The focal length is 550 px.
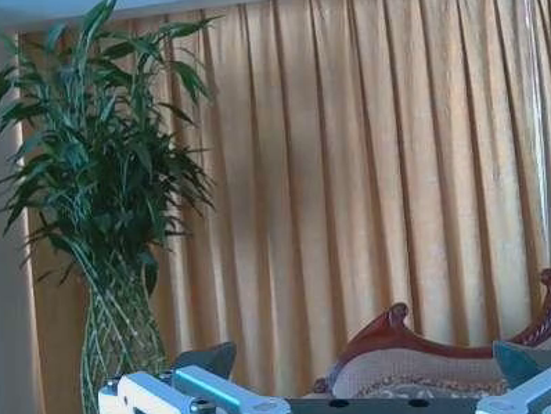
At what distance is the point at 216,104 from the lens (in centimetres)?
272.9

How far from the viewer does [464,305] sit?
7.989 feet

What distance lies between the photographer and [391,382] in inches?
68.64

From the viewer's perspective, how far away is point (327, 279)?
258.6cm

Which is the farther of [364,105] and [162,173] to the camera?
[364,105]

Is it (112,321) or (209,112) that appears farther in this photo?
(209,112)

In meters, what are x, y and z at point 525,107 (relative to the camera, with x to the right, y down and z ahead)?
(1.147, -0.461, 2.409)

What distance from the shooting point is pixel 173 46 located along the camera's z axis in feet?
9.153

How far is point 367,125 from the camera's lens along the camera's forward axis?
257.6 cm

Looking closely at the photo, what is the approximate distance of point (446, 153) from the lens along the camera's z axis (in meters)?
2.483

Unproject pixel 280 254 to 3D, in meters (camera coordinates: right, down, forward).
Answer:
(0.027, 0.227, 2.634)

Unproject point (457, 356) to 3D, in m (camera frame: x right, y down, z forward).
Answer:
(0.660, 0.543, 1.903)

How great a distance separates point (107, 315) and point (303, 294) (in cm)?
94.6

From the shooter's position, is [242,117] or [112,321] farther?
[242,117]

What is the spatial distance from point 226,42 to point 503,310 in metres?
1.845

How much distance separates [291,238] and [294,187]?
24.6 cm

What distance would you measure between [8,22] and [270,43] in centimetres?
118.6

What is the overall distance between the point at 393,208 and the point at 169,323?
121.6 cm

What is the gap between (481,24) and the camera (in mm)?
2478

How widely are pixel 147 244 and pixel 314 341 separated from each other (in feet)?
3.188

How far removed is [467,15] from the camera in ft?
8.196
